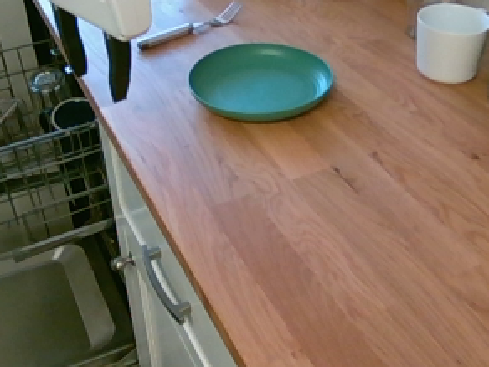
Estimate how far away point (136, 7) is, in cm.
65.6
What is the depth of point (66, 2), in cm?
72.2
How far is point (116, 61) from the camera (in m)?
0.716
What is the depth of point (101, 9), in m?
0.670
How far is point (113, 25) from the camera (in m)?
0.665
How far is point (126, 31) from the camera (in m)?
0.657
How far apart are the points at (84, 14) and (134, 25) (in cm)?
7.6
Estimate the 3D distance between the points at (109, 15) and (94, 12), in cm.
3.1
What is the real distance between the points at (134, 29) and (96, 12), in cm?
5.1
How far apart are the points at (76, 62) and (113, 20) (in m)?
0.158
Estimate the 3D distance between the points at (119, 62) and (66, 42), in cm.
10.4
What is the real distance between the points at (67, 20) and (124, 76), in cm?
10.3
